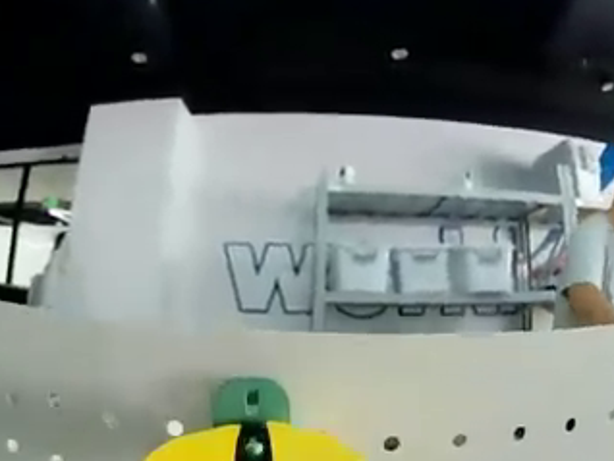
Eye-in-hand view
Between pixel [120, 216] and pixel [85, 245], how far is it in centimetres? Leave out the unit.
31
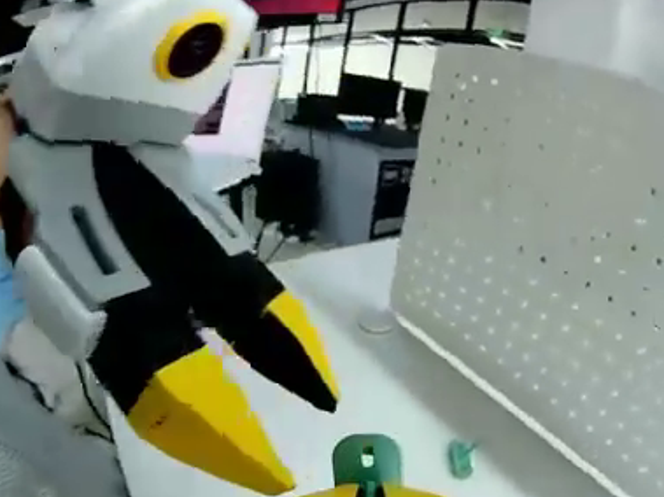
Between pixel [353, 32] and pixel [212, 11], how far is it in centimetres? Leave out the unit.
566
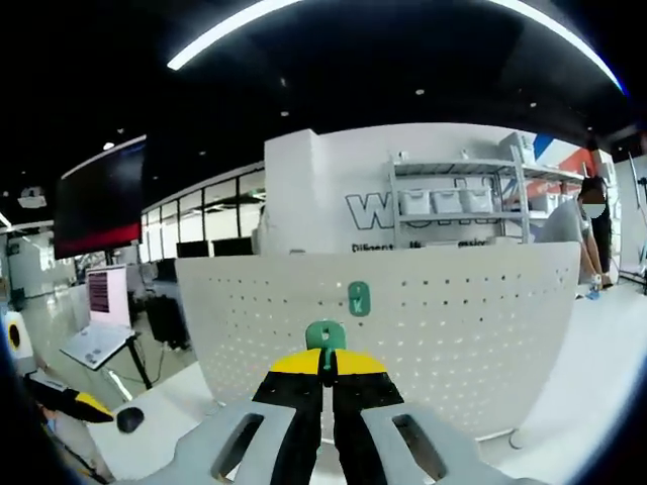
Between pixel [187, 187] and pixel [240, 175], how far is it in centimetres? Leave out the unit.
174
